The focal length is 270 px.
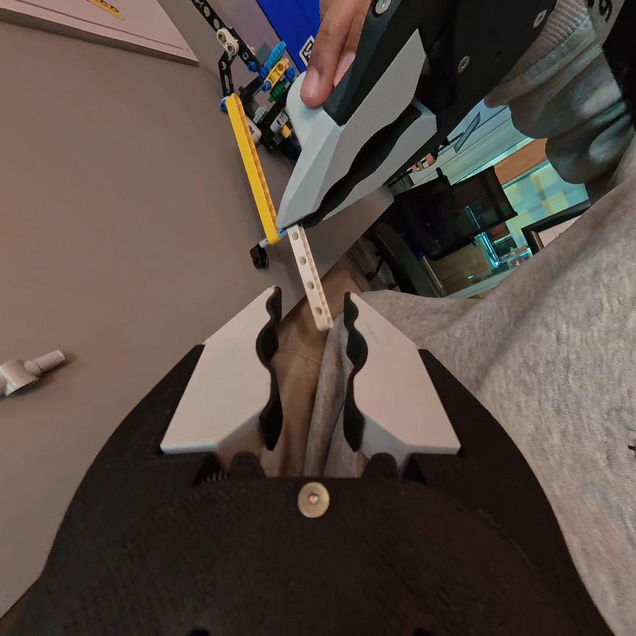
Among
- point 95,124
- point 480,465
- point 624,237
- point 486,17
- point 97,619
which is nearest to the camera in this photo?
point 97,619

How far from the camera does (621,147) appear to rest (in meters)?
0.233

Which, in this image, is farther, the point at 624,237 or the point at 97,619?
the point at 624,237

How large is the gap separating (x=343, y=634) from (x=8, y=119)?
0.190 meters

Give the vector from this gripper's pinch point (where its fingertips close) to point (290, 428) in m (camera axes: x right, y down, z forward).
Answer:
(-0.018, 0.084, 0.015)

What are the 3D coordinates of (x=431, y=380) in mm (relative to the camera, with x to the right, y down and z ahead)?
(34, 19, 81)

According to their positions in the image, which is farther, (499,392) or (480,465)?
(499,392)

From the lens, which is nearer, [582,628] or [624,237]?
[582,628]

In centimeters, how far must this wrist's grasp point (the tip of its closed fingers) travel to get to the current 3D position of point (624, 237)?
18.6

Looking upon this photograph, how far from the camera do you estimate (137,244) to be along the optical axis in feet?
0.417

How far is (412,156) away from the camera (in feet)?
0.531

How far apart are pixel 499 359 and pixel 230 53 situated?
0.968 feet

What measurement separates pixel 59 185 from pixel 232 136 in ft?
0.496

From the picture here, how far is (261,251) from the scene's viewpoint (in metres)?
0.183

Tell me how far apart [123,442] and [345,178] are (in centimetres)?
15.7

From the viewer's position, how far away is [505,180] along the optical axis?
90.70 inches

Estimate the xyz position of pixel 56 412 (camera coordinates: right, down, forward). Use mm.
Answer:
(-84, 30, 86)

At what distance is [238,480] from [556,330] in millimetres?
192

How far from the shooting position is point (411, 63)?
11.1cm

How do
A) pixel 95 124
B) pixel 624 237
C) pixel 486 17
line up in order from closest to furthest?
pixel 486 17
pixel 95 124
pixel 624 237

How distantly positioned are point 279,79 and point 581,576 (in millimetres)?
358

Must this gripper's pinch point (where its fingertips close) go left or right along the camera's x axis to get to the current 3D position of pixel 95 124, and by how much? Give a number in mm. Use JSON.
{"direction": "left", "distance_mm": 112}

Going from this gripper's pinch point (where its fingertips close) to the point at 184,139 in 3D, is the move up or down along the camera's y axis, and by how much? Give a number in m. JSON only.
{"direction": "up", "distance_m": 0.105}

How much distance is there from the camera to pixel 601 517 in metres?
0.111

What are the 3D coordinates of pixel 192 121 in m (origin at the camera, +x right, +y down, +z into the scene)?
(-0.090, -0.141, 0.192)

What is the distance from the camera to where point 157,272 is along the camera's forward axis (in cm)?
12.9

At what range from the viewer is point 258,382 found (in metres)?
0.080
